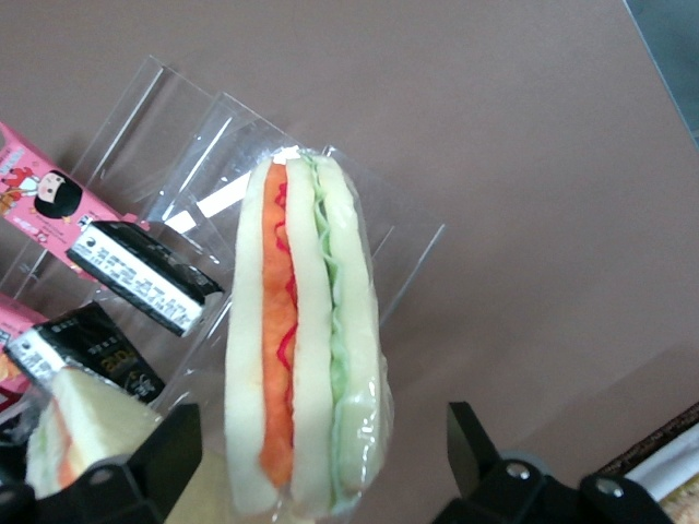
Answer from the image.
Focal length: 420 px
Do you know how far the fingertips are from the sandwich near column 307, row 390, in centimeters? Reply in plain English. The gap from the gripper tips to the sandwich near column 307, row 390 is around 2.1 centimeters.
